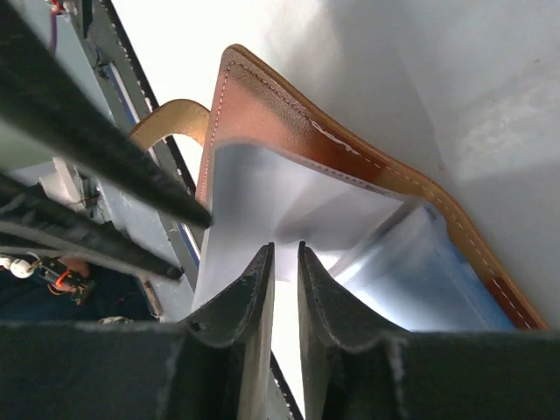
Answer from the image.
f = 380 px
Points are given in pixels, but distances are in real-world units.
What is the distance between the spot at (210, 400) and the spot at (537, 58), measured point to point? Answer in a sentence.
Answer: In the real scene, the spot at (210, 400) and the spot at (537, 58) are separated by 88 millimetres, point to point.
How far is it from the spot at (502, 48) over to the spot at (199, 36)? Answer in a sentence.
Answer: Measured in 3D, the distance from the spot at (502, 48) to the spot at (199, 36) is 152 millimetres.
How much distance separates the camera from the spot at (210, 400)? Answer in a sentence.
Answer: In this image, the depth of the spot at (210, 400) is roughly 45 millimetres.
